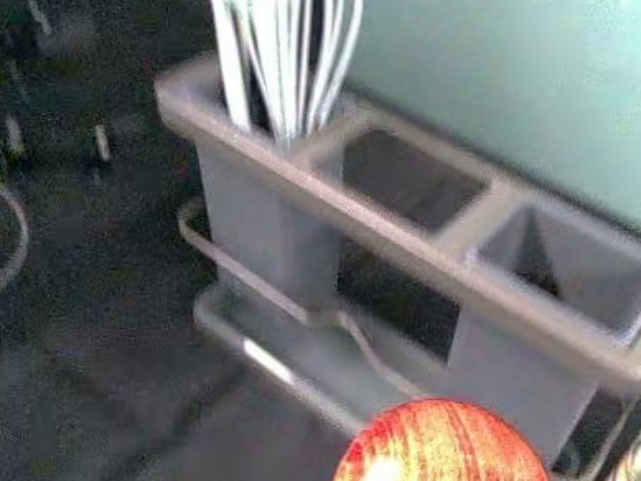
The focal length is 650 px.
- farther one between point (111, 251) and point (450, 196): point (111, 251)
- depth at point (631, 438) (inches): 13.9
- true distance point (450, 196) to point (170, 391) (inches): 8.0
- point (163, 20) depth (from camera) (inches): 28.0
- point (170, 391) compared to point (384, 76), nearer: point (170, 391)
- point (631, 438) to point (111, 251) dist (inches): 13.7
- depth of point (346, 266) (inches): 17.3
